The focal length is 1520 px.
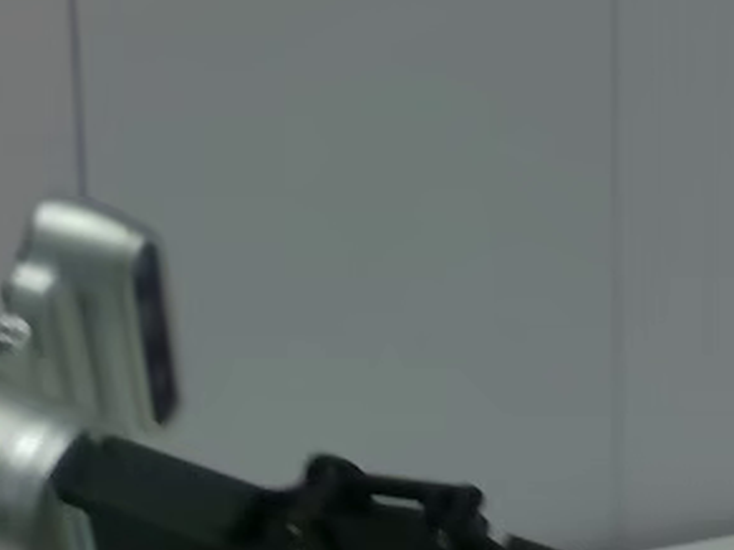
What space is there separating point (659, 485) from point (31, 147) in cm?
50.8

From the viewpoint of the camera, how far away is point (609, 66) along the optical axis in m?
1.056

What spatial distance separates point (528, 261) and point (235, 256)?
0.704 feet

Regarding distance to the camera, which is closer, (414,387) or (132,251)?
(132,251)

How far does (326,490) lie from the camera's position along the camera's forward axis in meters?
0.444

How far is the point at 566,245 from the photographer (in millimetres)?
1042

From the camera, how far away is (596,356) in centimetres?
105.6

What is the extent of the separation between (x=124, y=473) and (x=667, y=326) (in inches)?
26.96

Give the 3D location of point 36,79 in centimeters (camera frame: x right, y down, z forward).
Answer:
(-18.5, -10.9, 86.2)

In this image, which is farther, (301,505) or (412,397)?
(412,397)

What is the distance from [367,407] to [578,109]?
252 millimetres

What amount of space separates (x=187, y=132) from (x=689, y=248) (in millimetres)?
387

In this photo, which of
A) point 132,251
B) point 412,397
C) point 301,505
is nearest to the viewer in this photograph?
point 301,505

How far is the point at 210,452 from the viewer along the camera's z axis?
90.9cm

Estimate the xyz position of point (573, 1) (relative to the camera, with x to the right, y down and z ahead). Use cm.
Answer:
(13.6, -18.0, 104.1)

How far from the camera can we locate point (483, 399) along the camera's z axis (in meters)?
1.009

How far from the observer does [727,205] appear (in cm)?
110.8

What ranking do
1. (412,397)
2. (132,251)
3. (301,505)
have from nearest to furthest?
(301,505) → (132,251) → (412,397)

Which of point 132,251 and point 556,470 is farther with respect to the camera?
point 556,470

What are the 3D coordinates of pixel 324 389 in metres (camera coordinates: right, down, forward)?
(-0.027, 0.071, 0.949)

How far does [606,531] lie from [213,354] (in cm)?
32.9

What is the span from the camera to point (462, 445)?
100.1 cm

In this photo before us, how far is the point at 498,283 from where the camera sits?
101.4 cm
